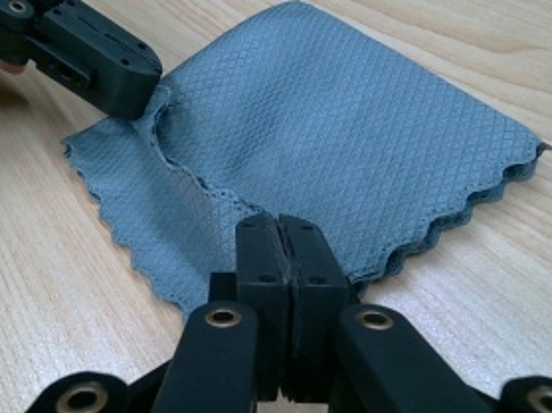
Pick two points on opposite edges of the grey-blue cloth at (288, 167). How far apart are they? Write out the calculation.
Physical size ≈ 12.0 cm
Endpoints: (138, 268), (429, 73)
Apparent size = √((429 − 138)² + (268 − 73)²) = 350 px
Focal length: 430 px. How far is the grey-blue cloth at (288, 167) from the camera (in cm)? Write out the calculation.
Depth = focal length × physical size ÷ apparent size = 430 × 12.0 ÷ 350 = 14.7 cm
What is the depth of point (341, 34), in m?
0.166
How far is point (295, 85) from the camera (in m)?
0.159
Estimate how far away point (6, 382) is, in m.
0.123
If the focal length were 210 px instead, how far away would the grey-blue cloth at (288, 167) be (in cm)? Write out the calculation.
Depth = focal length × physical size ÷ apparent size = 210 × 12.0 ÷ 350 = 7.2 cm
